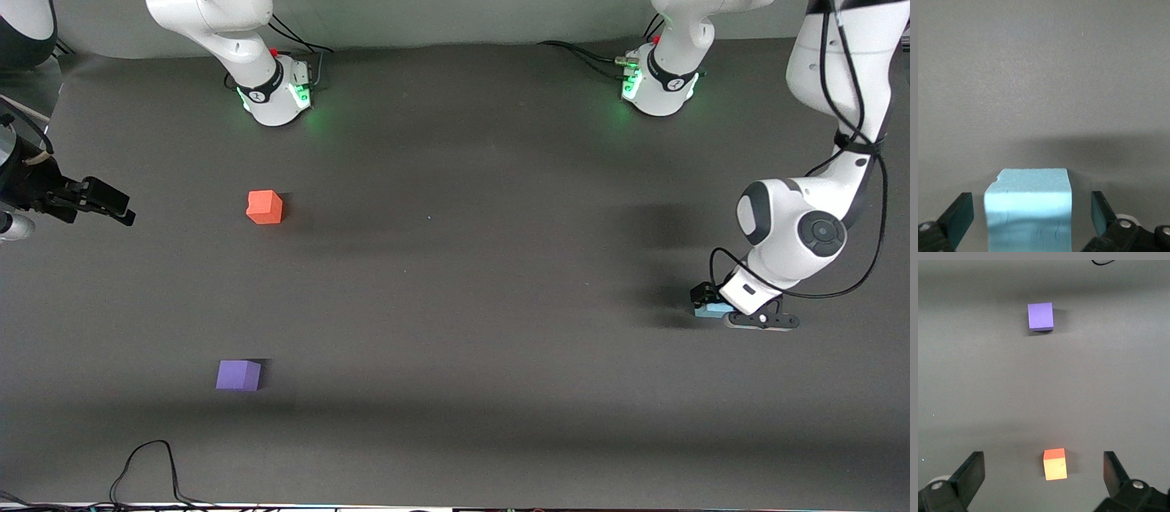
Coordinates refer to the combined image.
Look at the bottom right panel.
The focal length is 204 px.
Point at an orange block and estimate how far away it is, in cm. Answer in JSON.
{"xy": [1055, 465], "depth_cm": 56.6}
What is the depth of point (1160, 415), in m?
0.60
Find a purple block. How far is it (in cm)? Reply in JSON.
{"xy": [1041, 316], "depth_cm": 51.1}
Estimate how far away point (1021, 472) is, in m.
0.63
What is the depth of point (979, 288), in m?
0.56
